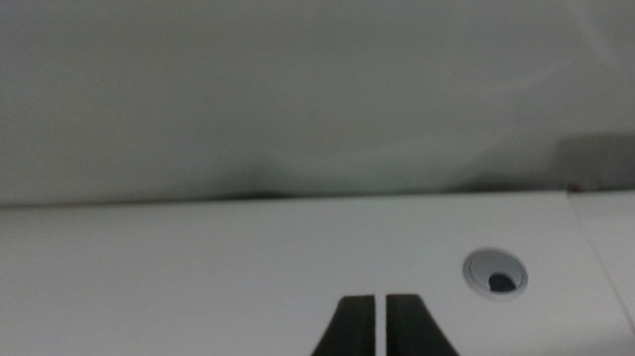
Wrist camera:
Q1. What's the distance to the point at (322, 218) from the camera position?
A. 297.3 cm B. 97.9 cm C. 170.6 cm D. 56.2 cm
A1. D

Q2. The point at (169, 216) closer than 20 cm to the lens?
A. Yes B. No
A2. B

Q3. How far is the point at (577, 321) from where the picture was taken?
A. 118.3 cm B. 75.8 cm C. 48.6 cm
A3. C

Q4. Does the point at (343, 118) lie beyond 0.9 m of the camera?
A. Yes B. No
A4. B

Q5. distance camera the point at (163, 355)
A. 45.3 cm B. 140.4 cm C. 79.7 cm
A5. A

